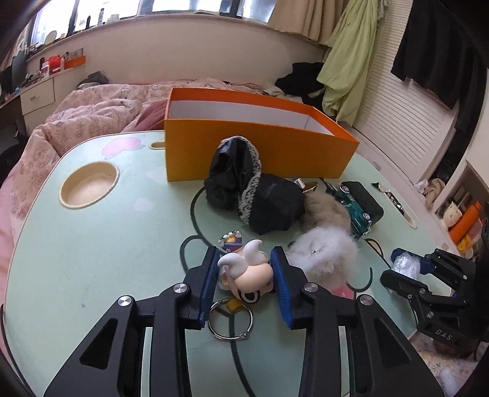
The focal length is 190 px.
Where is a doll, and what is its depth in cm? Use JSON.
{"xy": [244, 271], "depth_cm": 9.7}
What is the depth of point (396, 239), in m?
0.187
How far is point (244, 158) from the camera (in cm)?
13.4
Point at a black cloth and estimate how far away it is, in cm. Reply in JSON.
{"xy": [244, 186], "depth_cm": 13.8}
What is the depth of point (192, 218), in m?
0.151
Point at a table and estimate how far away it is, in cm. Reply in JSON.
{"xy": [91, 260], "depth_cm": 10.1}
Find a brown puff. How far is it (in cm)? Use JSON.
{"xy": [323, 210], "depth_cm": 14.6}
